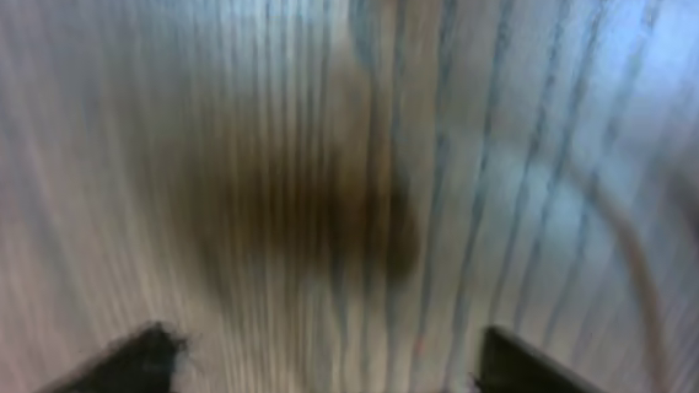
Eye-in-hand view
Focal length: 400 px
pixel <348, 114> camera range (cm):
10
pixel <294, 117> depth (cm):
10
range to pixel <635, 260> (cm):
11
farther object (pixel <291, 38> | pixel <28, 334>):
pixel <28, 334>
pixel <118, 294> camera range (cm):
13
